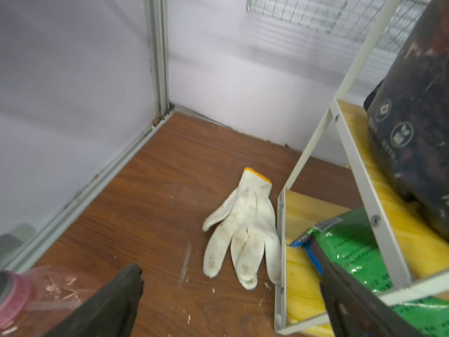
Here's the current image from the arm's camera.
In an unaltered print of this photo, which half, left or right, should you tell a friend to check for the pink bottle at (14, 304)?
=> left
Which side of the white glove would I tap, left or right as seen in the image, to move it farther from the green packet at (343, 235)?
=> right
If the pink bottle at (14, 304) tows the green packet at (343, 235) behind it, which way is the pair heading in the image, left or right?
=> left
